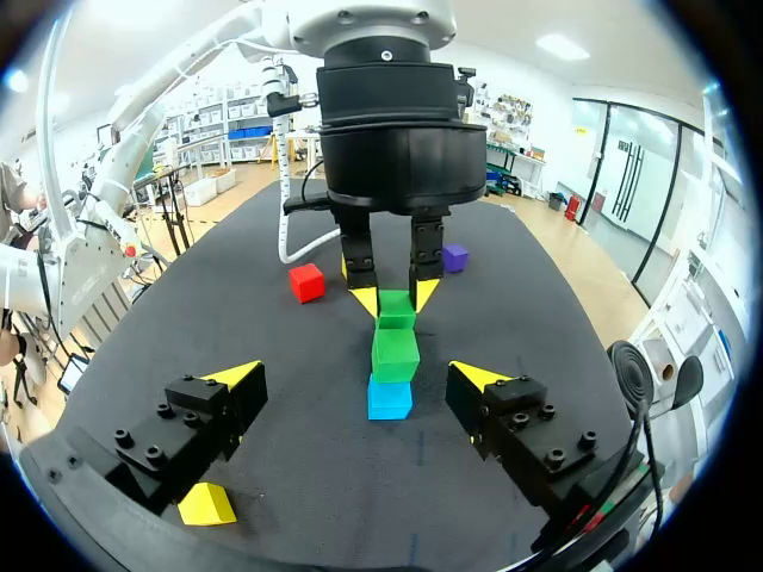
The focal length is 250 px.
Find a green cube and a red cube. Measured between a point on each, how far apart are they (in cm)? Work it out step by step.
Green cube: pixel (396, 358), depth ≈ 16.6 cm
Red cube: pixel (308, 285), depth ≈ 27.5 cm
Offset in the image plane ≈ 9.6 cm
Depth offset = 27.5 − 16.6 = 10.9 cm
Straight-line distance = √(offset in the image plane² + depth offset²) = √(9.6² + 10.9²) = 14.5 cm
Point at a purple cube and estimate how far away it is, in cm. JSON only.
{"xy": [454, 253], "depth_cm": 33.9}
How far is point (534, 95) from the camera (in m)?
2.772
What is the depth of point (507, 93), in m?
2.920
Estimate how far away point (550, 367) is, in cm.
21.8
